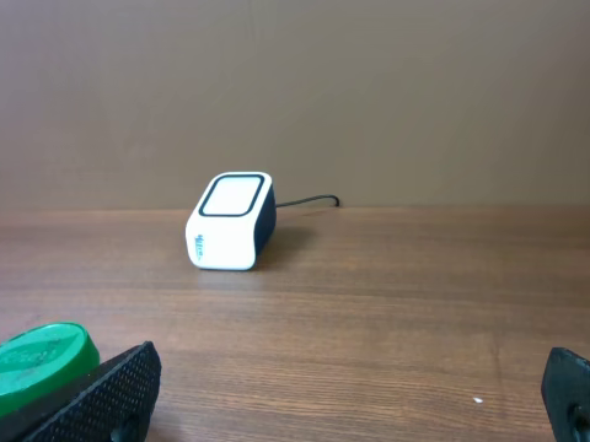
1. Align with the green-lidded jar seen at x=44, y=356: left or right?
Left
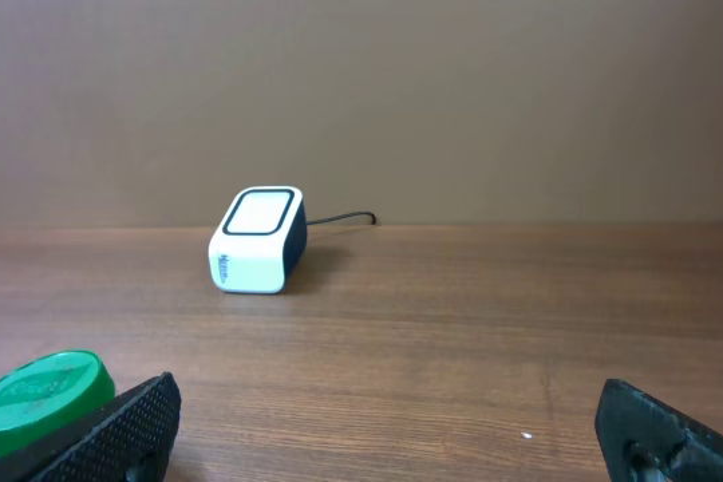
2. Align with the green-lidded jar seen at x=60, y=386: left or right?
Left
